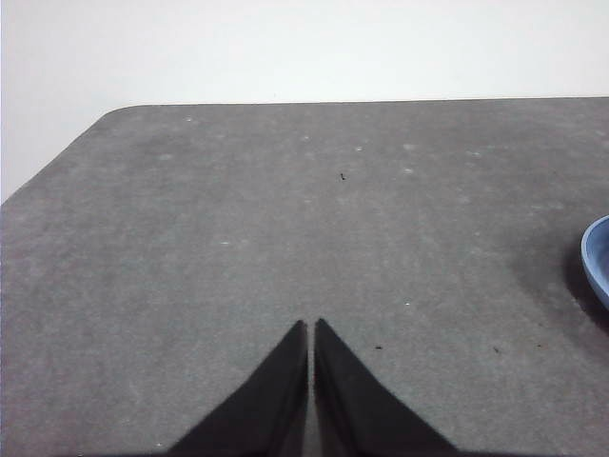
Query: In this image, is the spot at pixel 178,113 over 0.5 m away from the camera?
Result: Yep.
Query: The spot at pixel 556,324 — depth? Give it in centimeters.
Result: Roughly 28.7 cm from the viewpoint.
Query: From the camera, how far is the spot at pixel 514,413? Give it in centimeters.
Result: The depth is 23.3 cm.
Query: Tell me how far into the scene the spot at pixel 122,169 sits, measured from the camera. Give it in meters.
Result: I'd say 0.490 m.
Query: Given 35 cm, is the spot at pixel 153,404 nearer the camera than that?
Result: Yep.
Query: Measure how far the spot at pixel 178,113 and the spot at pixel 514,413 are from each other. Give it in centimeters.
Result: The distance is about 59.5 cm.
